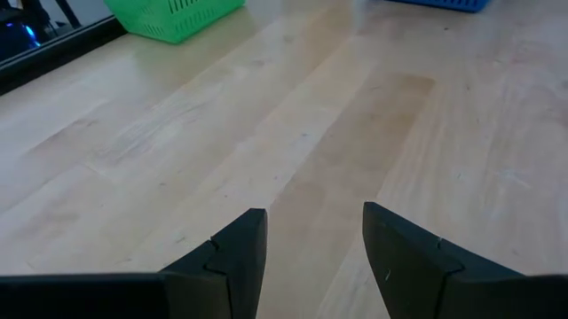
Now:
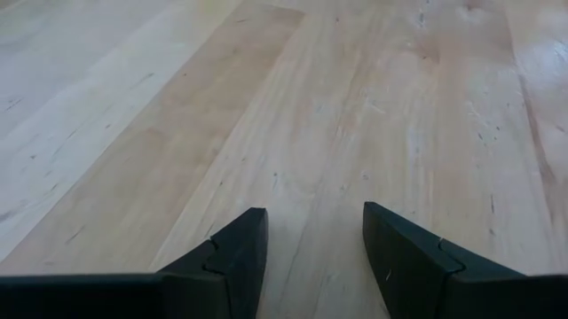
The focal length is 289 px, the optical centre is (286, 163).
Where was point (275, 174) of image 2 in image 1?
hidden
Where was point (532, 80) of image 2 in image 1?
out of view
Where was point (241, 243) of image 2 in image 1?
on the gripper
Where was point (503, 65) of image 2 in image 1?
out of view
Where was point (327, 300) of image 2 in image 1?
out of view
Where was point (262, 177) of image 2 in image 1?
hidden
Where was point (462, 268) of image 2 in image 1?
on the gripper
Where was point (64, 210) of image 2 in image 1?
hidden
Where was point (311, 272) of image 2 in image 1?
out of view
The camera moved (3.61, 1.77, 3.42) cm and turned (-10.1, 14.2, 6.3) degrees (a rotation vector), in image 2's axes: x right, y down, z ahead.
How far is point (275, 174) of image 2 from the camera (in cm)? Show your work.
Match in image 1: hidden, so can't triangulate
Estimated depth: about 12.7 cm
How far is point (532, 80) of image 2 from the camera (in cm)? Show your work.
Match in image 1: out of view, so can't triangulate
Estimated depth: about 17.1 cm
